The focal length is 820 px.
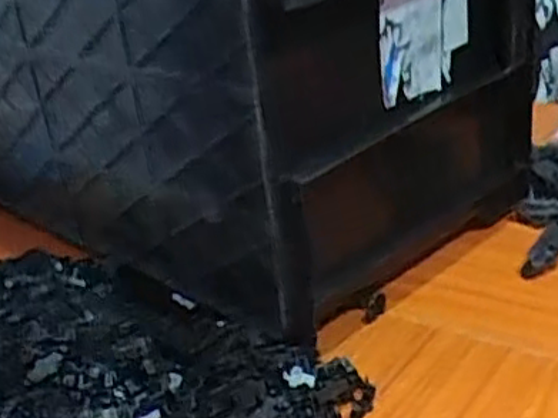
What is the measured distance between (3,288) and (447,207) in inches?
15.00

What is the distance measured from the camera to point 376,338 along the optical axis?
0.63 m

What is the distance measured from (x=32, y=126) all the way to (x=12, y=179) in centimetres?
12.2

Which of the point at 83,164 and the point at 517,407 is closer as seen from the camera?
the point at 517,407

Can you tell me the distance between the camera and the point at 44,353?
543mm

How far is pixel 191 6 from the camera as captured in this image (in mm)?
574

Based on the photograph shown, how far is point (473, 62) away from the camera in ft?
2.31

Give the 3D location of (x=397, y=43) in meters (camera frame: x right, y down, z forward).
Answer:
(0.091, -0.127, 0.636)

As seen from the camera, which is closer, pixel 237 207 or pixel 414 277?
pixel 237 207

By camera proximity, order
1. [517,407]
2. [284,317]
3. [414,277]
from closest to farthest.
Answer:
[517,407], [284,317], [414,277]

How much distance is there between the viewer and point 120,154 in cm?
68.3

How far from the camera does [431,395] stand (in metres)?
0.56

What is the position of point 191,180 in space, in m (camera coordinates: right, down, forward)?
(-0.067, -0.022, 0.633)

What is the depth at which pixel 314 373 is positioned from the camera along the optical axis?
562 mm

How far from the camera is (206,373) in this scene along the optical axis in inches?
21.16

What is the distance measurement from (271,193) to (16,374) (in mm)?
203

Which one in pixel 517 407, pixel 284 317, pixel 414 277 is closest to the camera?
pixel 517 407

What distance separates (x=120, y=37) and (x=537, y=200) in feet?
1.39

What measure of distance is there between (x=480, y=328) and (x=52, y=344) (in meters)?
0.32

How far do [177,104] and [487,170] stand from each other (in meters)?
0.30

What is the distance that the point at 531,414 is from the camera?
53.6 centimetres

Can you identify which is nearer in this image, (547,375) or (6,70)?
(547,375)

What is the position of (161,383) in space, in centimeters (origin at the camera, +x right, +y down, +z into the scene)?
(-7.3, 10.9, 51.3)
